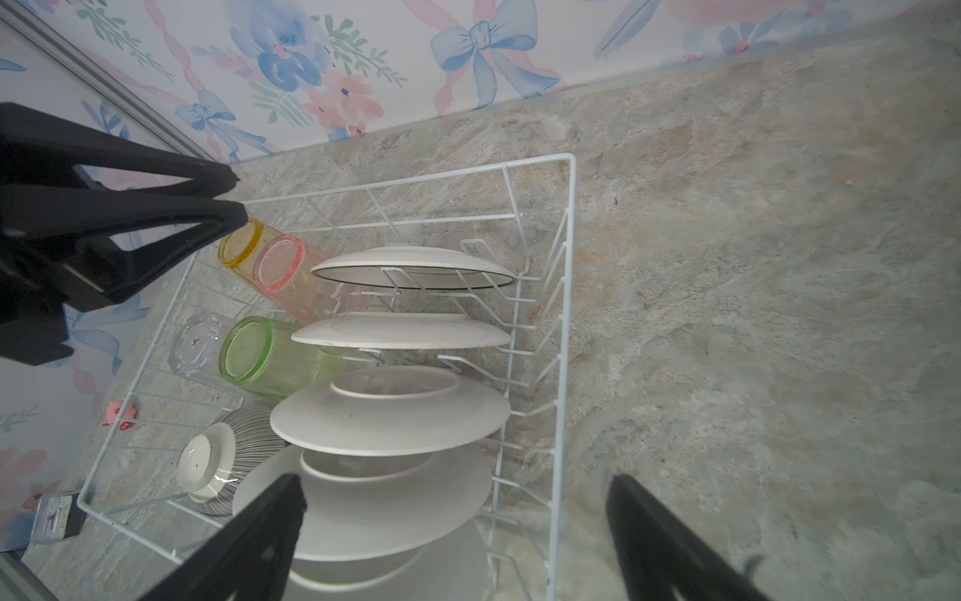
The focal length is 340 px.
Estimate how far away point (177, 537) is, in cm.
40.8
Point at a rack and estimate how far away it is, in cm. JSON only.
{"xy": [398, 211], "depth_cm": 47.5}
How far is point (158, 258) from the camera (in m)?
0.174
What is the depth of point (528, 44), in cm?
42.7
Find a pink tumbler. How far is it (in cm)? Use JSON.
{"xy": [312, 297], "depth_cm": 35.7}
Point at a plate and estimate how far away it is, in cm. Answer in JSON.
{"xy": [398, 409], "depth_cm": 21.1}
